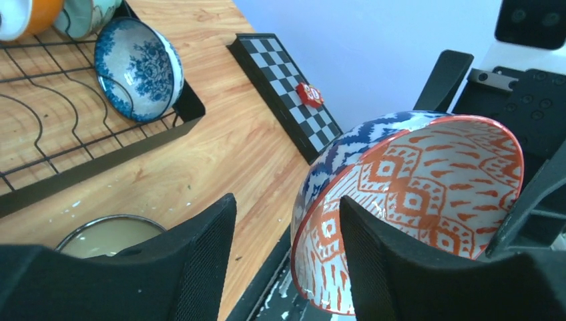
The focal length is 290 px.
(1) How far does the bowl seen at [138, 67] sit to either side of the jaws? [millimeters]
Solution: 204 mm to the left
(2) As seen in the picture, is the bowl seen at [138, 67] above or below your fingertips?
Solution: above
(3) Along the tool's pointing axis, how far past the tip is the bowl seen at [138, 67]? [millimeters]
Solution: ~258 mm
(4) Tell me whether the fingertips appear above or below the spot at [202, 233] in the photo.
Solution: above
